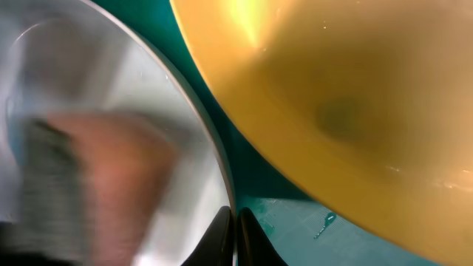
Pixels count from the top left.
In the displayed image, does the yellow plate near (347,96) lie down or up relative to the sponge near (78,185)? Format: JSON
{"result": "up"}
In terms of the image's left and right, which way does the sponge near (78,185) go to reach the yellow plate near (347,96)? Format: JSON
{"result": "right"}
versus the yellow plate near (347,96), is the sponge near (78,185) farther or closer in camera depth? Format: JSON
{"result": "farther"}
